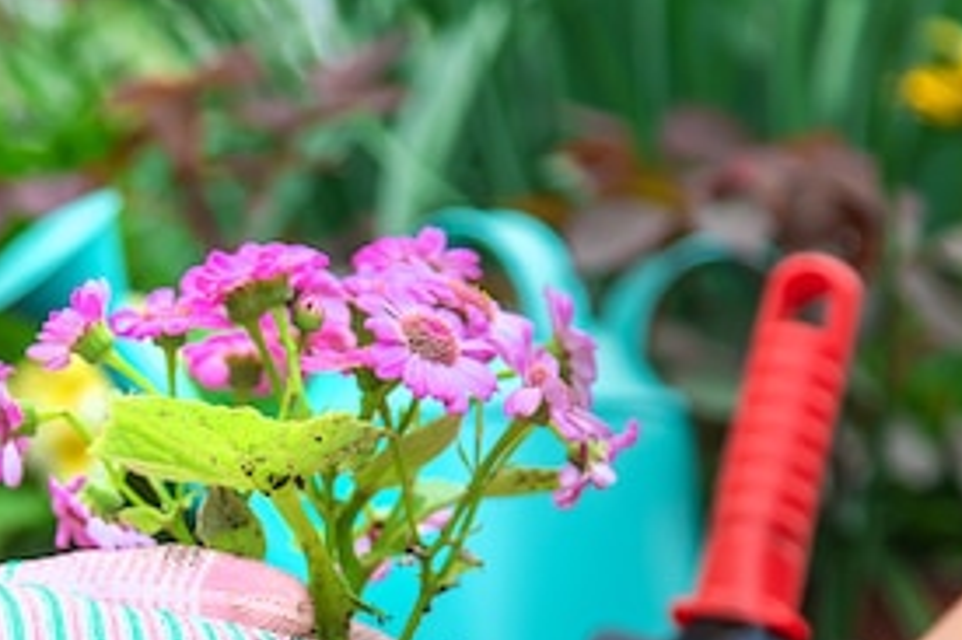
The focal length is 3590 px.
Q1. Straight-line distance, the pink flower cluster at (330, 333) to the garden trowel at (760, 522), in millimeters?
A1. 225 millimeters.

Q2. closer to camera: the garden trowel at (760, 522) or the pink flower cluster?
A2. The pink flower cluster.

